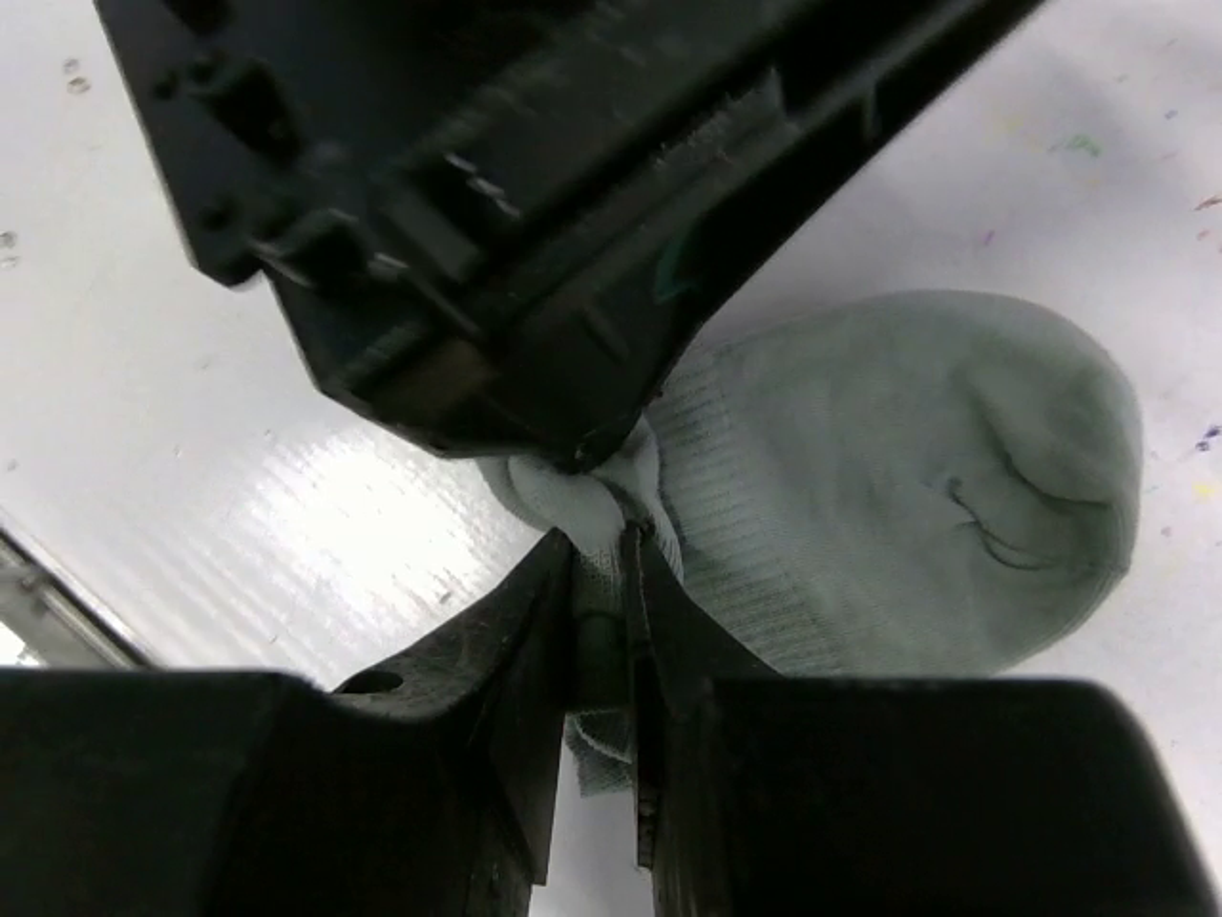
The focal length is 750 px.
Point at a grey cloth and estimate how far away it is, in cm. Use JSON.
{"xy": [898, 486], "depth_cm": 15.3}
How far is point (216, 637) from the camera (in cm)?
16.0
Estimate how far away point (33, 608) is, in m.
0.162
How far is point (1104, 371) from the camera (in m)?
0.149
